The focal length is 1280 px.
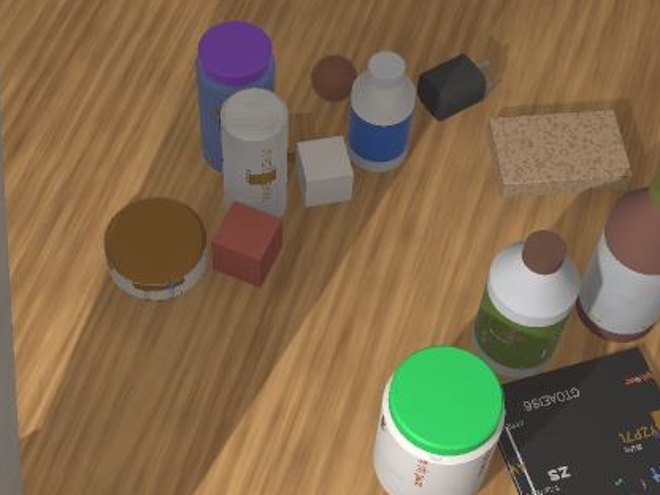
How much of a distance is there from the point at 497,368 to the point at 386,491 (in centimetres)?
13.8

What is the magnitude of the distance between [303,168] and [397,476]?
28.4cm

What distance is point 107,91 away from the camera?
3.835 feet

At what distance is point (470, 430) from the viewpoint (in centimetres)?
87.7

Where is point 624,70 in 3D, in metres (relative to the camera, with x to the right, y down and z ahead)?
(0.272, -0.164, 1.204)

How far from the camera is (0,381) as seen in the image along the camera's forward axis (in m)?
0.52

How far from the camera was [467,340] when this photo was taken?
105.0 cm

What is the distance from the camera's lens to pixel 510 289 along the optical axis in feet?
3.12

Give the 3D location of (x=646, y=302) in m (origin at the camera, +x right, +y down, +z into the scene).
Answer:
(0.241, 0.042, 0.997)

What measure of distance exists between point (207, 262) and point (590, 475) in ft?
1.15

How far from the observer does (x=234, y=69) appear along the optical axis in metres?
1.01

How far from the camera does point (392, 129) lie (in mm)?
1082

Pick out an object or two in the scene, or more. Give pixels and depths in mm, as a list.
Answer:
- can (254, 149): 994 mm
- plug (452, 86): 1138 mm
- bottle (640, 257): 949 mm
- jar (438, 429): 877 mm

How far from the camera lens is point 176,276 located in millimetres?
1032
